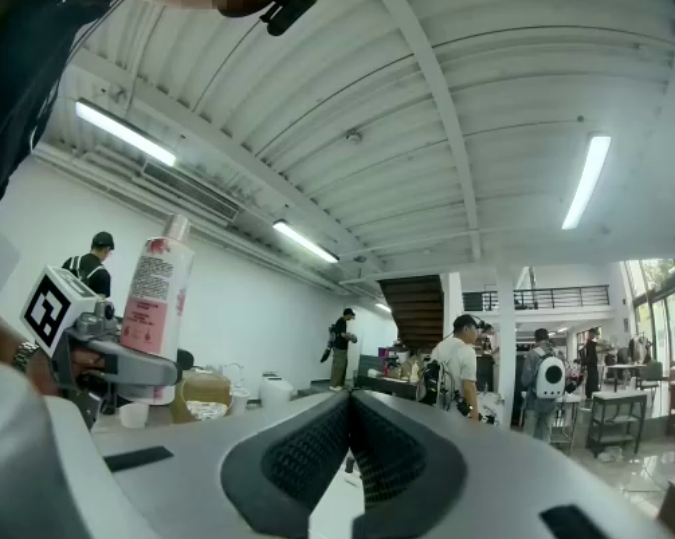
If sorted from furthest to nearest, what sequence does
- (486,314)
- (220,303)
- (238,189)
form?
(486,314), (220,303), (238,189)

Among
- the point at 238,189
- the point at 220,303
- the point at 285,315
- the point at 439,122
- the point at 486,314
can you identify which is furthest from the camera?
the point at 486,314

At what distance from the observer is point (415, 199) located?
2.119m

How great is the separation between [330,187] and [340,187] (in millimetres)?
104

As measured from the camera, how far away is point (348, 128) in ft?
4.863

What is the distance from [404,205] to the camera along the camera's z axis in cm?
225.9

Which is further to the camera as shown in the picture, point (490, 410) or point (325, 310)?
point (325, 310)

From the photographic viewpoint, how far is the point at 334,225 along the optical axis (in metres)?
2.754

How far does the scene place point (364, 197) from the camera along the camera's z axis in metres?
2.250

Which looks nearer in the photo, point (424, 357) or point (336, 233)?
point (336, 233)

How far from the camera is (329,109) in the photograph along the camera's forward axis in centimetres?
134.7

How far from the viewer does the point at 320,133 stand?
1562mm

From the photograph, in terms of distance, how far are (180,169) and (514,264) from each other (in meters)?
4.594

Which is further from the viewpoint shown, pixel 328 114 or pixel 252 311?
pixel 252 311

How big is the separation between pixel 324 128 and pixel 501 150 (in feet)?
4.945

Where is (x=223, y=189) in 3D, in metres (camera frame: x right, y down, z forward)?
(-1.429, -1.014, 2.301)

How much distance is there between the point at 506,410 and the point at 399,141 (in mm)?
3354

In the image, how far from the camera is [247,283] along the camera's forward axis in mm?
3481

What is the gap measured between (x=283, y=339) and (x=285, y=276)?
1.286m

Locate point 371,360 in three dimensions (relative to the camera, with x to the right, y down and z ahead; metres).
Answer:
(0.608, 1.670, 3.431)

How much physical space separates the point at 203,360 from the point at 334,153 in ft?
11.046

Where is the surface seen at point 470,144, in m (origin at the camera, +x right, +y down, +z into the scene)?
(1.076, -1.074, 1.341)

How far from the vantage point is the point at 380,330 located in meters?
6.452
